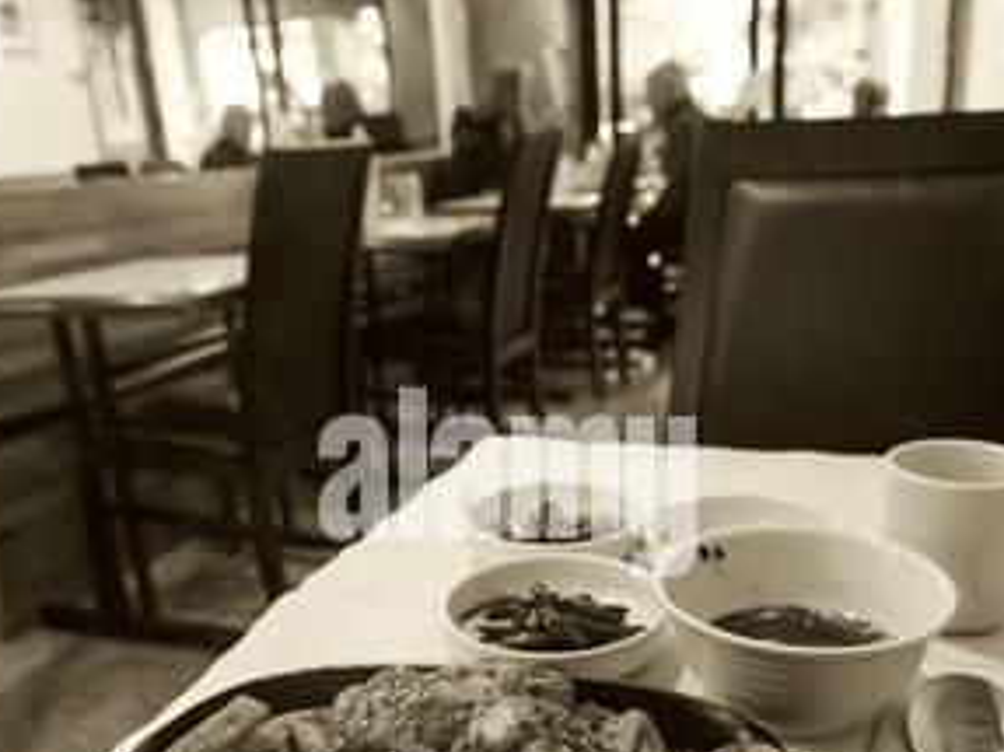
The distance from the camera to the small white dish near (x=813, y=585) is 24.1in.
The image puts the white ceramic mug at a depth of 23.7in.
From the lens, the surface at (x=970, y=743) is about 20.6in away.
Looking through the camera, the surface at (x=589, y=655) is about 21.6in away.
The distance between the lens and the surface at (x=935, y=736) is 20.8in.
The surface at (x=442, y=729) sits 17.9in from the camera.
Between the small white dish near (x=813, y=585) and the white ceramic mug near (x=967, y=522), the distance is 2.8in.
